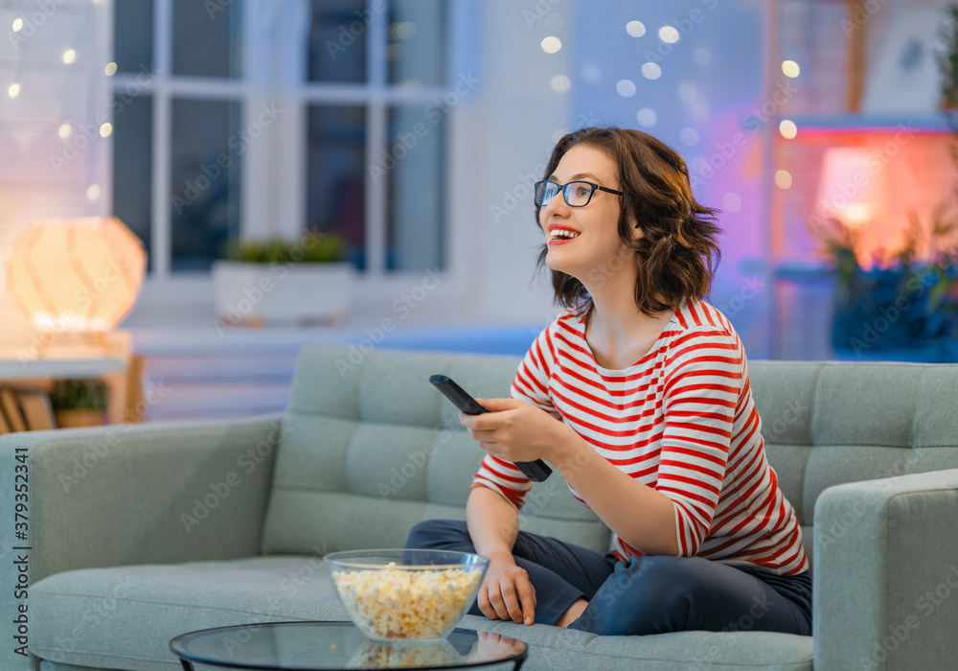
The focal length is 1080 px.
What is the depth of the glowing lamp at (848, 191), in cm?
292.4
